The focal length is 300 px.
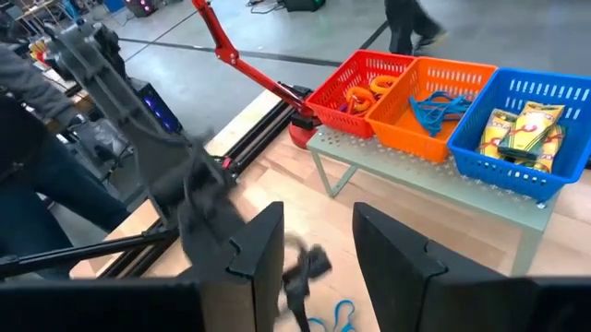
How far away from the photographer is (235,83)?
9.442ft

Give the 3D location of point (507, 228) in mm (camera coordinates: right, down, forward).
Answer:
(325, 97, 453)

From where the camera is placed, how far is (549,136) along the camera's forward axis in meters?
0.336

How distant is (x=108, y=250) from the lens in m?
0.556

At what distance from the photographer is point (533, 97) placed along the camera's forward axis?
37.3 centimetres

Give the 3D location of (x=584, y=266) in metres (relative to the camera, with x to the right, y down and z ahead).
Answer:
(0.380, 0.134, 0.390)

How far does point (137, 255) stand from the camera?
648mm

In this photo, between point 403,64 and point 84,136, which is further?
point 84,136

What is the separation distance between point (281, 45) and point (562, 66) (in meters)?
2.357

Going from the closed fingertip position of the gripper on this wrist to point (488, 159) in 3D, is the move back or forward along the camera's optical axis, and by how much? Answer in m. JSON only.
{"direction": "forward", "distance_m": 0.198}

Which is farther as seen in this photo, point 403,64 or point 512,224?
point 403,64

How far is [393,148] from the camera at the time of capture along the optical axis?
42.7 cm

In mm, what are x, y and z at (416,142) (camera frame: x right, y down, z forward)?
(153, -28, 377)

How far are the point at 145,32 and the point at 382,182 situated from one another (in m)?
5.713

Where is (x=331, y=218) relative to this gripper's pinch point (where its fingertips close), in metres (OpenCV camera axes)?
(0.058, 0.083, 0.458)

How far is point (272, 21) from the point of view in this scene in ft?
12.260

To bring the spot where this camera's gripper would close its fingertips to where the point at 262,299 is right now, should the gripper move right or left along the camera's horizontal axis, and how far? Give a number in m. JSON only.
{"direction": "left", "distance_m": 0.018}

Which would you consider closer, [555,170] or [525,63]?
[555,170]

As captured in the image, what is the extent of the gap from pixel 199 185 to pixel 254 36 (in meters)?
3.666

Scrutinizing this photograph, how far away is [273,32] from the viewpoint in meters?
3.485

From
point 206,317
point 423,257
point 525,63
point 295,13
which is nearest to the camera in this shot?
point 206,317

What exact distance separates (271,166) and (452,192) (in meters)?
0.439

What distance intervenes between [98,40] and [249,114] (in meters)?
0.525

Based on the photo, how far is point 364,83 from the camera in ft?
1.775

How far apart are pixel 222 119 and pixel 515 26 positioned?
7.612ft

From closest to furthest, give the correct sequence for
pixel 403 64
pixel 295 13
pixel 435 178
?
pixel 435 178
pixel 403 64
pixel 295 13

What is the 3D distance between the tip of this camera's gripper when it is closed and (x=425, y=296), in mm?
52
